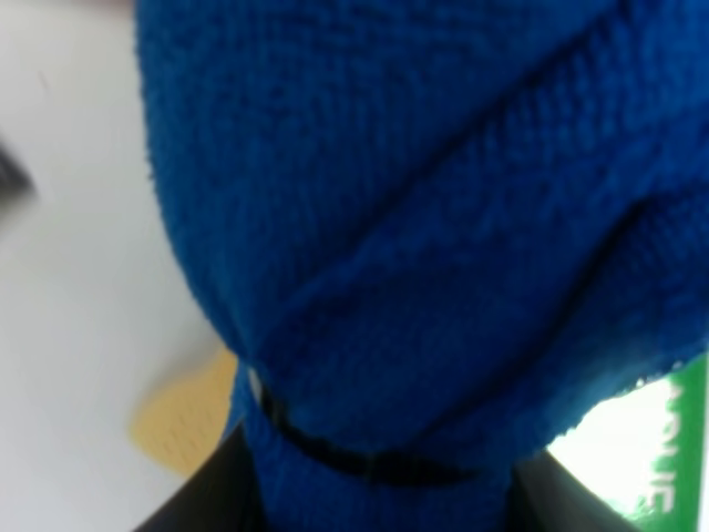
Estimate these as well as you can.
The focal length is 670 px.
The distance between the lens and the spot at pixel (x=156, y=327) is 304 millimetres.
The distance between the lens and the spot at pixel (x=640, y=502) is 96 millimetres.
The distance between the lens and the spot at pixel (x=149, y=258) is 298 millimetres.
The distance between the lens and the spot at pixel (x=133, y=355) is 308 millimetres.
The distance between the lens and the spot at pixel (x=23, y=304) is 310 millimetres.
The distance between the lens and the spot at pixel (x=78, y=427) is 320 millimetres.
